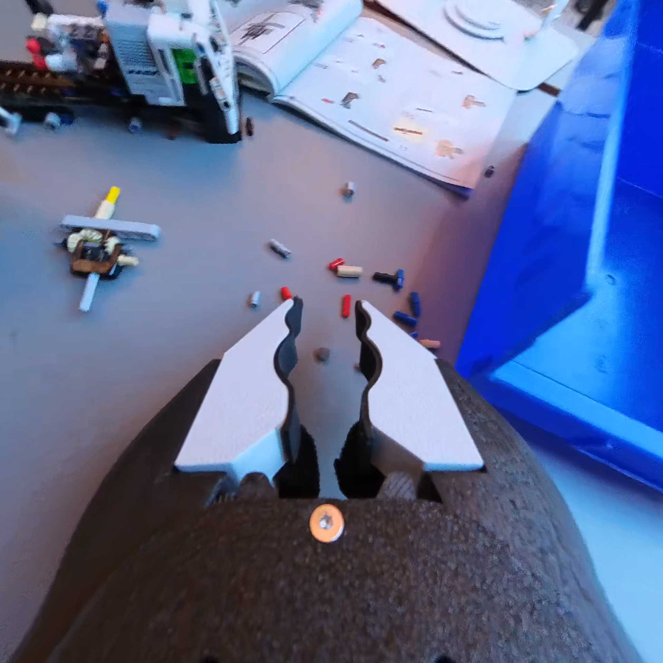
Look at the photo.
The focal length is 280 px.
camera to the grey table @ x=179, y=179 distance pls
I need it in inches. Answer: approximately 8.2 in
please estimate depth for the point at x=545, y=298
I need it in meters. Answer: approximately 0.106 m
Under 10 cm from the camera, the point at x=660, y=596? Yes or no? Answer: no
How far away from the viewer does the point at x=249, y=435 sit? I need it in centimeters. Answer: approximately 6.9 cm
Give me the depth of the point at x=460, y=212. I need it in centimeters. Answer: approximately 23.1 cm
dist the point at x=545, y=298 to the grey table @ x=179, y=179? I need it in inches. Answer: approximately 9.5 in
